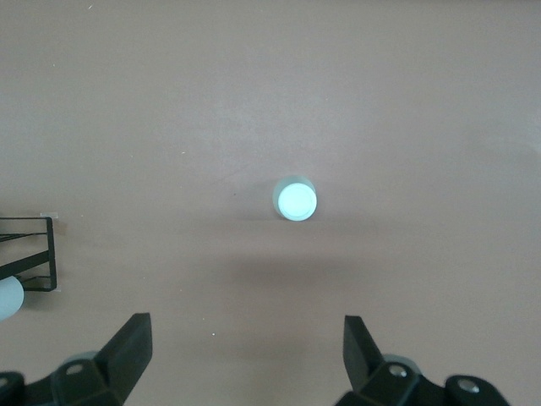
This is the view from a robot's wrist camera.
the light blue cup at pixel (293, 196) lateral displacement from the gripper axis: 4.4 cm right.
Image vertical correction to aim the jaws at the light blue cup at pixel (293, 196): Up.
TCP to the light blue cup at pixel (293, 196) along tool axis: 31.6 cm.
